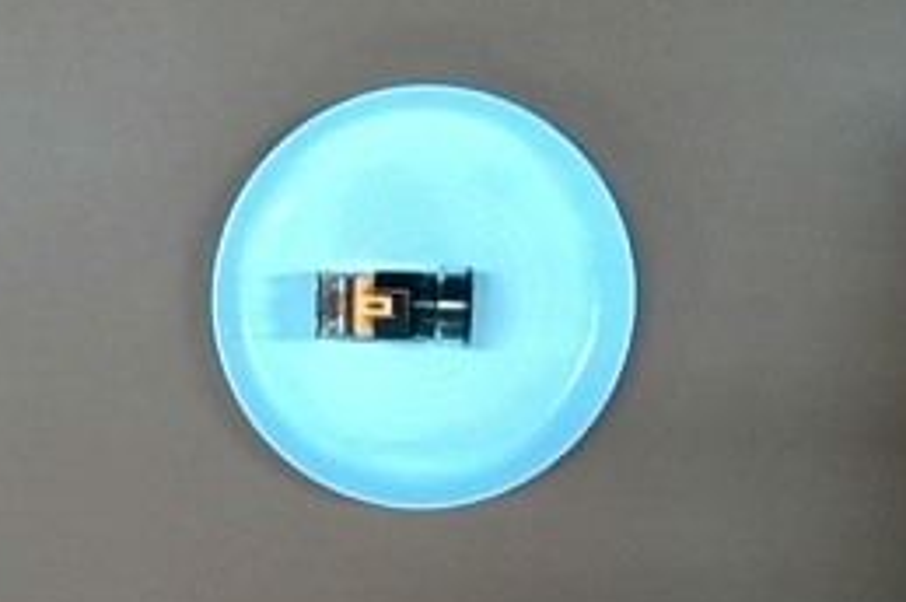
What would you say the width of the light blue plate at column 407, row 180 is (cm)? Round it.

Approximately 19 centimeters.

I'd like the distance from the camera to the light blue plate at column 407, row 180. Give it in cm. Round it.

Approximately 60 centimeters.

